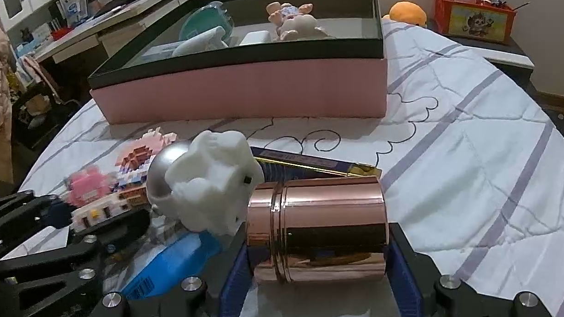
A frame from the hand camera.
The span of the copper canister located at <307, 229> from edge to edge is 2 in.
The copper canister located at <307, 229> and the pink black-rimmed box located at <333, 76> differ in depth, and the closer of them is the copper canister.
